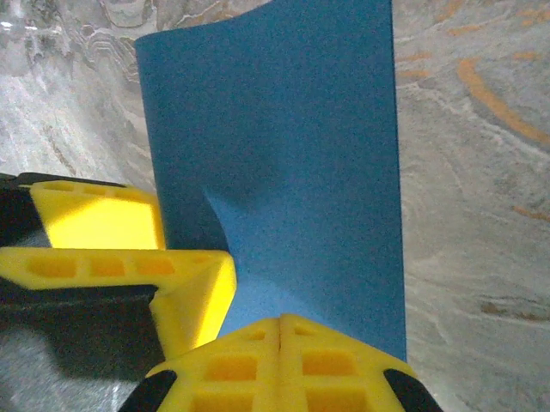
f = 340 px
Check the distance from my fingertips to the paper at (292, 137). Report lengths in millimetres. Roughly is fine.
55 mm
